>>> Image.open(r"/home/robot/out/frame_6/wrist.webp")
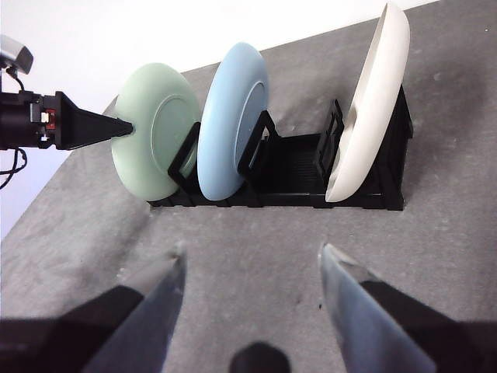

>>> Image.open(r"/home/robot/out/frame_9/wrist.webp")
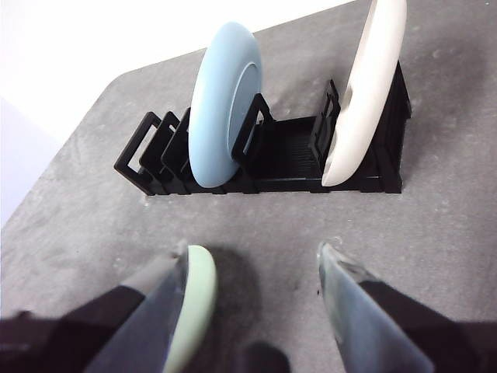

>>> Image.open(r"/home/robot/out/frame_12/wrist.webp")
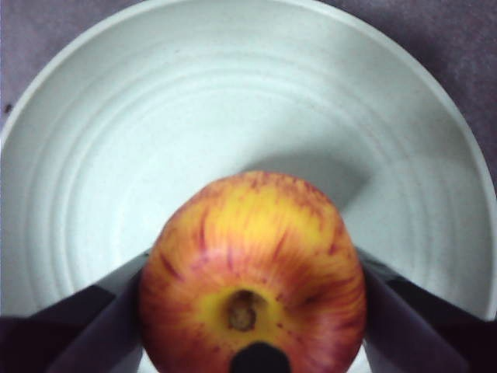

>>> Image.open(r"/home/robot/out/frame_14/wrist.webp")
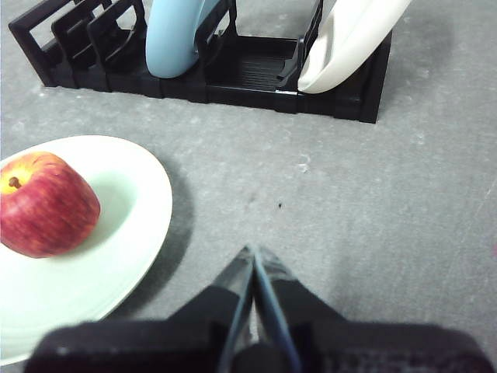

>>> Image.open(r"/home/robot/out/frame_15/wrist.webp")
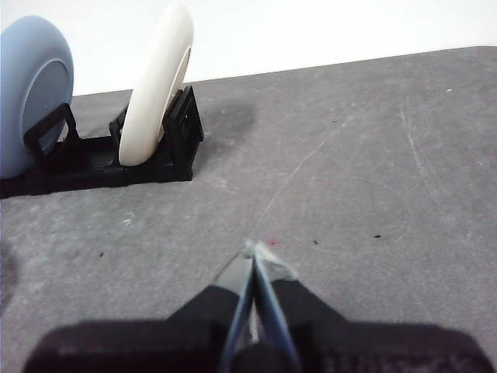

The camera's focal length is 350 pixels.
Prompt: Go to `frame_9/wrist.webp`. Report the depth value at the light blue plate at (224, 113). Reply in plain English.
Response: Its depth is about 14.2 in.

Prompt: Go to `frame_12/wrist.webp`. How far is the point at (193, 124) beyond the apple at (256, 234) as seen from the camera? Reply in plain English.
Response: 2.6 in farther.

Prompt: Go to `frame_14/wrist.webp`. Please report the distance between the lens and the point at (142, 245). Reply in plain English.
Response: The depth is 10.5 in.

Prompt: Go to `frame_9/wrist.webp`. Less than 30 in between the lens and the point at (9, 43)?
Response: No.

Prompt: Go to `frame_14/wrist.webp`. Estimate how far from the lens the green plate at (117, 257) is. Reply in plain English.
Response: Estimated at 10.6 in.

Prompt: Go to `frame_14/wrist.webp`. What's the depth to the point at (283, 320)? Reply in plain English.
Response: Around 3.1 in.

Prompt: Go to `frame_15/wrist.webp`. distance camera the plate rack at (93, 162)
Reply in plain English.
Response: The plate rack at (93, 162) sits about 18.6 in away.

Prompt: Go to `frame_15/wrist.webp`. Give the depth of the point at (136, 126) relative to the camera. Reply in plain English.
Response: About 13.5 in.

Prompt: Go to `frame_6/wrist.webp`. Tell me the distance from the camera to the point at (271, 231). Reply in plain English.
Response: 17.4 in or so.

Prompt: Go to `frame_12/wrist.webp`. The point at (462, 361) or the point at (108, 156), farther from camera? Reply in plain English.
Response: That would be the point at (108, 156).

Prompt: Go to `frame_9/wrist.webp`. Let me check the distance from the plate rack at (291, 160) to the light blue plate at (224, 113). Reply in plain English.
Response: That's roughly 5.3 in.

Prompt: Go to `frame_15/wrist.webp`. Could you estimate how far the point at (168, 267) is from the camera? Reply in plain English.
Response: About 11.8 in.

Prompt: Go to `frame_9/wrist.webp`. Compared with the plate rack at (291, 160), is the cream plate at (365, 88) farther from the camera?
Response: No.

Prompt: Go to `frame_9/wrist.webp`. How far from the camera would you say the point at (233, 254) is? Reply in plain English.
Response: The camera is 16.7 in from the point at (233, 254).

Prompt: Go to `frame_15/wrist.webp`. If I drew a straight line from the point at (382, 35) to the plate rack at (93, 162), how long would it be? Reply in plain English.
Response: That's roughly 23.0 in.

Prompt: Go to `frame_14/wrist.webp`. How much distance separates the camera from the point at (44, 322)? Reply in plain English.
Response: I'd say 9.4 in.

